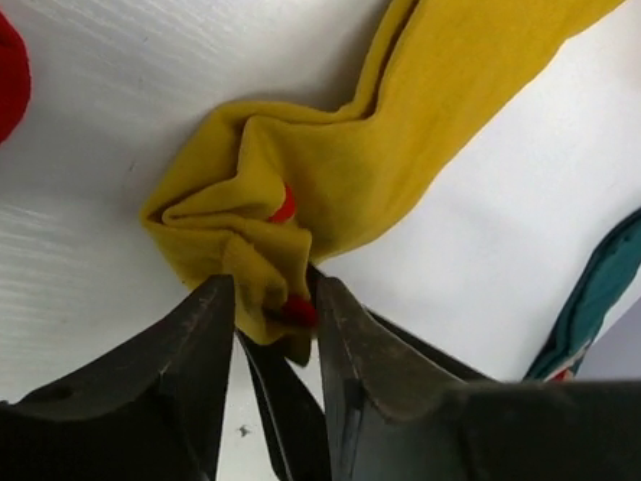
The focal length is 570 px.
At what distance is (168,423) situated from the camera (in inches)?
2.94

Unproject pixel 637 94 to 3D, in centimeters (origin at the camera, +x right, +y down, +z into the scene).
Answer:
(17.0, -7.9, 30.7)

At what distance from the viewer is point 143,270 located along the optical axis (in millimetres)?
177

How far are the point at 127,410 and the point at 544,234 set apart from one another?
0.337 m

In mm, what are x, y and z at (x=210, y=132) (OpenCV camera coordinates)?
(-30, -30, 153)

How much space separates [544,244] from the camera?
370 millimetres

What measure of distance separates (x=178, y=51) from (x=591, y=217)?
336 mm

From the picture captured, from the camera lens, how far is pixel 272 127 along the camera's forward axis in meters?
0.155

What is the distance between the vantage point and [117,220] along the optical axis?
15.8 cm

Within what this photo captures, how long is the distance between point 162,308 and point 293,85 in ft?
0.288

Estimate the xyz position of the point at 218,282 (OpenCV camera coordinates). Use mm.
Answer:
(-24, 10, 135)

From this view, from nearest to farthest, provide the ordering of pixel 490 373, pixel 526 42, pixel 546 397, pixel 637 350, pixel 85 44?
pixel 546 397 → pixel 85 44 → pixel 526 42 → pixel 490 373 → pixel 637 350

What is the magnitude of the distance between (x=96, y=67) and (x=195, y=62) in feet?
0.083

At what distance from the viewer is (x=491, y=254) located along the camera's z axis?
1.082 feet

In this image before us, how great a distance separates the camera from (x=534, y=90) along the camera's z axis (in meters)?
0.244

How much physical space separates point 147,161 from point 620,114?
26.8 centimetres

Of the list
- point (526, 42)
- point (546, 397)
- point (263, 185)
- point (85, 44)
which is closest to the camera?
point (546, 397)

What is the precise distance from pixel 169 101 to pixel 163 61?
0.011 metres

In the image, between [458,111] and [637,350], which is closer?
[458,111]

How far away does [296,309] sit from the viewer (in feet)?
0.560

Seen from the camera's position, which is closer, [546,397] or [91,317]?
[546,397]

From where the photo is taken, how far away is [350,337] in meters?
0.099

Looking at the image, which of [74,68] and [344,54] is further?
[344,54]
